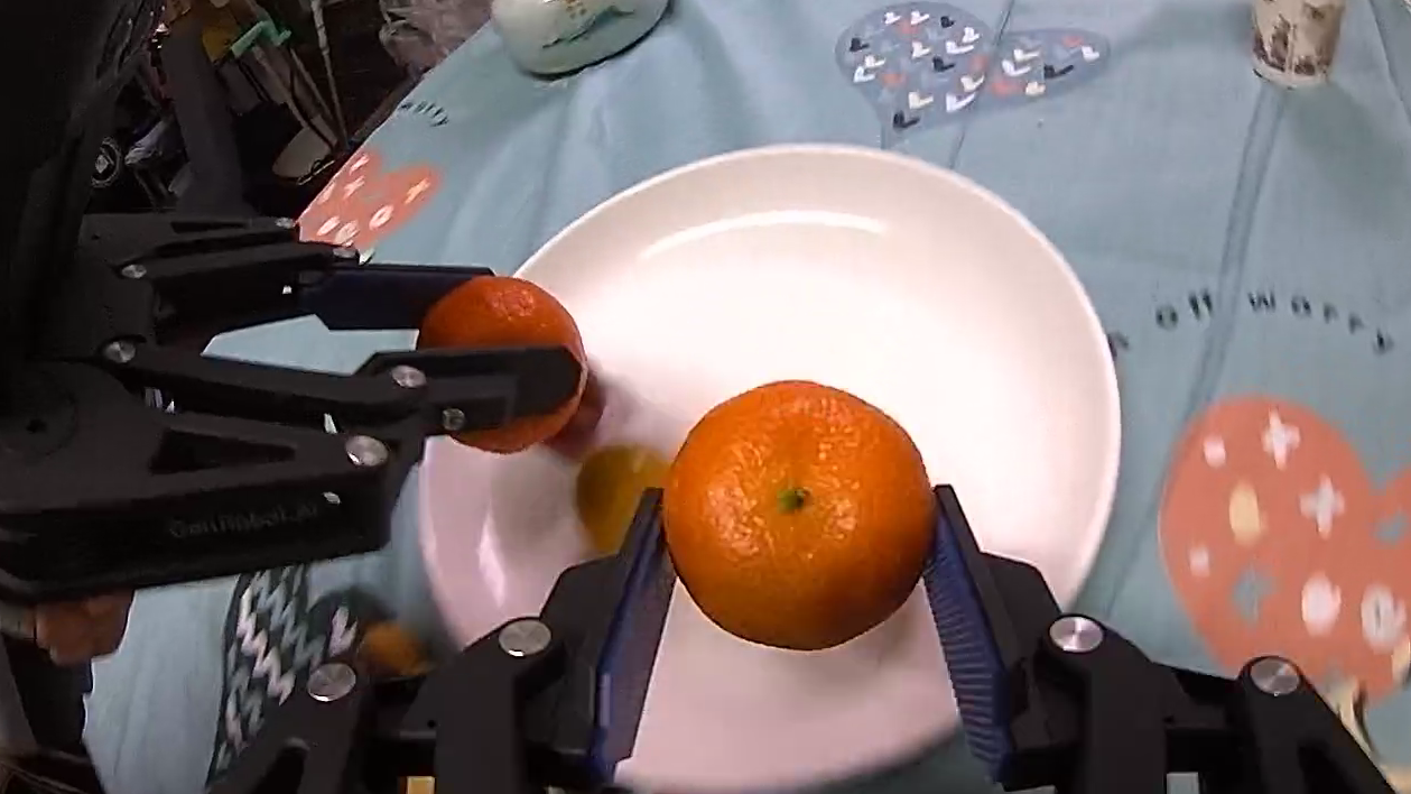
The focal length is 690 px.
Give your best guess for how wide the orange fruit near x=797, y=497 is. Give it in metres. 0.041
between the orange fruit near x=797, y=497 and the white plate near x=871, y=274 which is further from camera white plate
